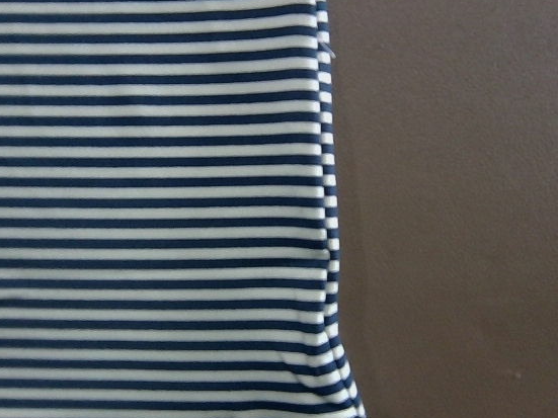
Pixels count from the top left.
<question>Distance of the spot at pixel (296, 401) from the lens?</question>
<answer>0.148 m.</answer>
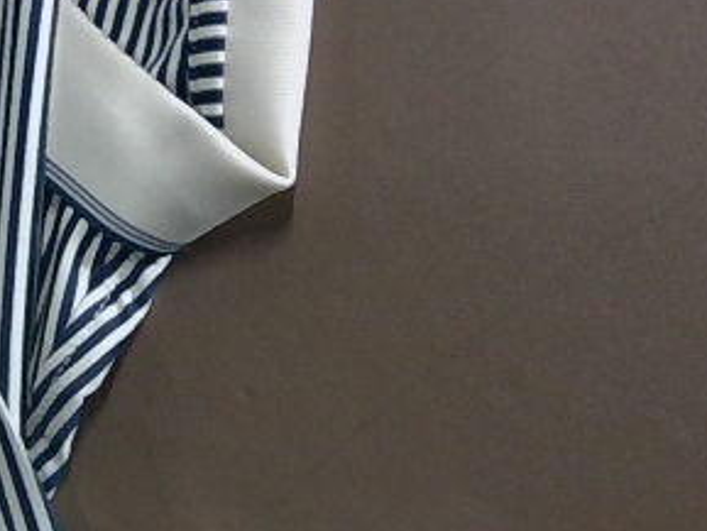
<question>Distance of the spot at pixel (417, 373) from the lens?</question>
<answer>0.274 m.</answer>
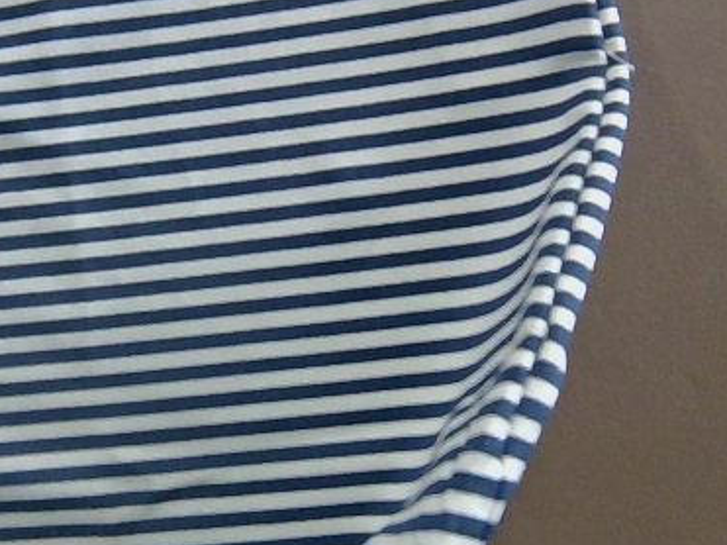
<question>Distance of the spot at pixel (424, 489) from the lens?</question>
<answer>0.173 m.</answer>
